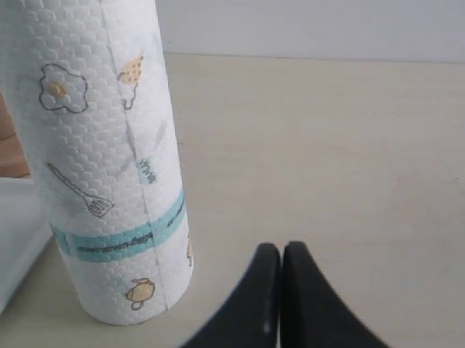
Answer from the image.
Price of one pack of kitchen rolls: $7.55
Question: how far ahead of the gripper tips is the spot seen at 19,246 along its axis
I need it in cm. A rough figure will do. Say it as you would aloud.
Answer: twenty centimetres

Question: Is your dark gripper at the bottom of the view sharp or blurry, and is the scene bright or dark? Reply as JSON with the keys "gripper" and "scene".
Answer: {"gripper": "blurry", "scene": "bright"}

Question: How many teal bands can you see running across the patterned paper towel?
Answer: One

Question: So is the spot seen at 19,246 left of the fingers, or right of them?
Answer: left

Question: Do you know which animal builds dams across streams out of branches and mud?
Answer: The beaver

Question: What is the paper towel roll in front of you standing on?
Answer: A light beige tabletop

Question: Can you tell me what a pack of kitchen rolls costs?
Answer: $7.55

